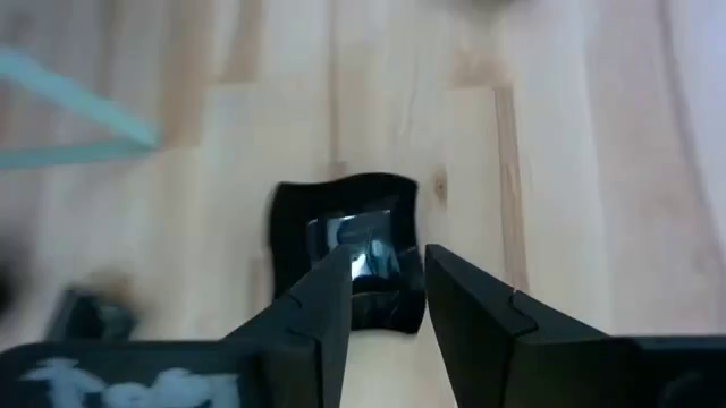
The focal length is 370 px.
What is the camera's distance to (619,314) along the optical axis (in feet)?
0.659

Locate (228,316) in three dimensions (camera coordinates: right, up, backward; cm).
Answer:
(-8.7, -7.6, -24.2)

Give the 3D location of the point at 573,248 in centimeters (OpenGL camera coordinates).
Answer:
(12.3, -2.7, -21.1)

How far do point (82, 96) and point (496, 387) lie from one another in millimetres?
257

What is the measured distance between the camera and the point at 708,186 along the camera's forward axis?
0.205m

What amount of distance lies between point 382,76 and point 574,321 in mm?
220

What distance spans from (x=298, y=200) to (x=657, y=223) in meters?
0.204

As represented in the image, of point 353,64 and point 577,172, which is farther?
point 353,64

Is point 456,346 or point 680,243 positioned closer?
point 456,346

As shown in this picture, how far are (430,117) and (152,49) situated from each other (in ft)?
0.755

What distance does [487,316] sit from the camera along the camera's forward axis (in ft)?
0.218

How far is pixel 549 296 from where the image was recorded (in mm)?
209

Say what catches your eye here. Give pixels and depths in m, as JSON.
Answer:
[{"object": "square black plate", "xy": [365, 202], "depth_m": 0.205}]

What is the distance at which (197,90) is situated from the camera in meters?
0.279

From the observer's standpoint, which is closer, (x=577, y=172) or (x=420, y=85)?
(x=577, y=172)

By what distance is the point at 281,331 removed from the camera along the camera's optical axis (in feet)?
0.194

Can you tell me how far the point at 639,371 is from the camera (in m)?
0.036

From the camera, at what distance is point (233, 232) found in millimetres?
252
